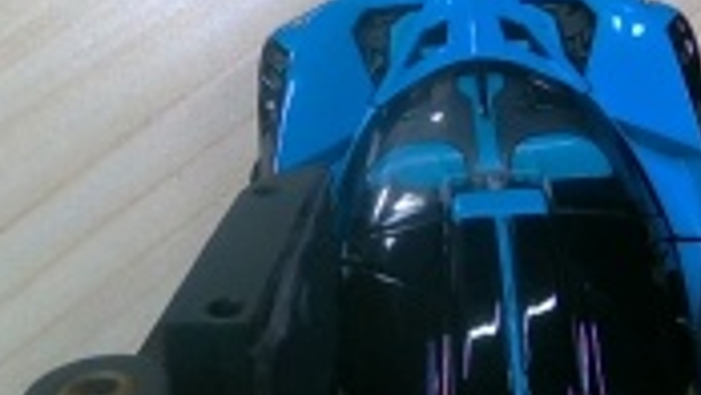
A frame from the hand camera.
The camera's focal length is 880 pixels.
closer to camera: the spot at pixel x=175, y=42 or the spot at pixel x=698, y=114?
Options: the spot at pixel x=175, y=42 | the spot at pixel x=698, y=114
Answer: the spot at pixel x=698, y=114
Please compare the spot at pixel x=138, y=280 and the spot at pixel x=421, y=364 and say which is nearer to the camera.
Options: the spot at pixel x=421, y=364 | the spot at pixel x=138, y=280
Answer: the spot at pixel x=421, y=364
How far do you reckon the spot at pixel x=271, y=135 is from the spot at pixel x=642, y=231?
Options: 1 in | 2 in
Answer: 2 in
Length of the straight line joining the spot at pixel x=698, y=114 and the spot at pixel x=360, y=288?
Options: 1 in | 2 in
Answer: 2 in
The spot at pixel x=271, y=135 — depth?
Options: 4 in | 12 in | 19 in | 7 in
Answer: 4 in
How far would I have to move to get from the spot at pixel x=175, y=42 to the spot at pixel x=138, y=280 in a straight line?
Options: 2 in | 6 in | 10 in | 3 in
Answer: 2 in
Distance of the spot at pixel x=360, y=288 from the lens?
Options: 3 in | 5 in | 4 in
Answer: 4 in
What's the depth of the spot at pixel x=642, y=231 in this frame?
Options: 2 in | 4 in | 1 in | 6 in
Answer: 4 in
